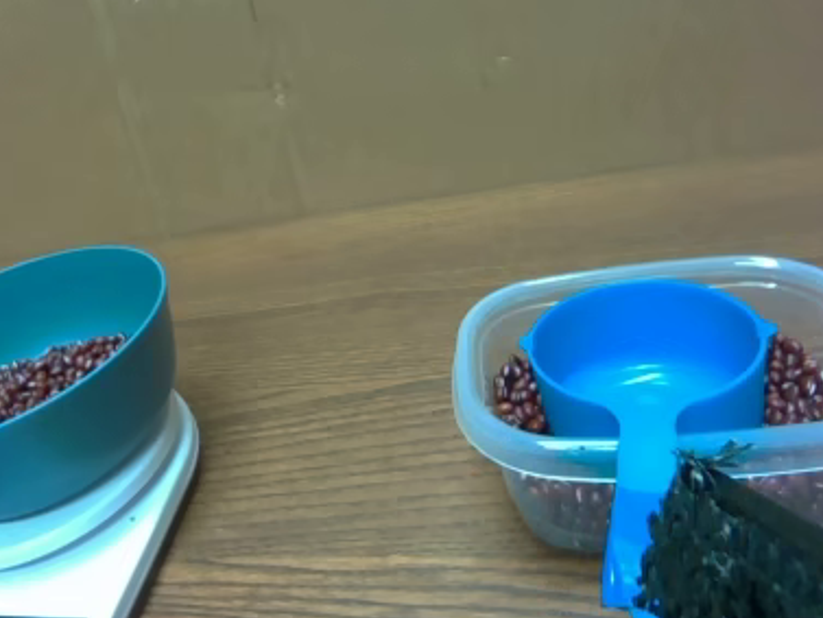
What's the planar correction from the current tool axis to the scale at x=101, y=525, in cm? Round it.
Left: 10 centimeters, then down: 18 centimeters
what is distance of the bowl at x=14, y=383 to the camera
(Unit: cm) Round it.
About 39 centimeters
What move do the gripper fingers need, in their own frame, to reach the tub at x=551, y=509, in cm? Round it.
Right: 9 centimeters, then down: 13 centimeters, then forward: 13 centimeters
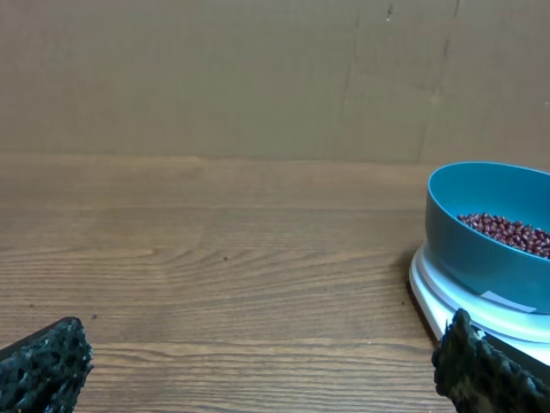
what is distance of the bowl at x=524, y=255 to the camera
(Unit: cm) Round it.
About 25 centimeters
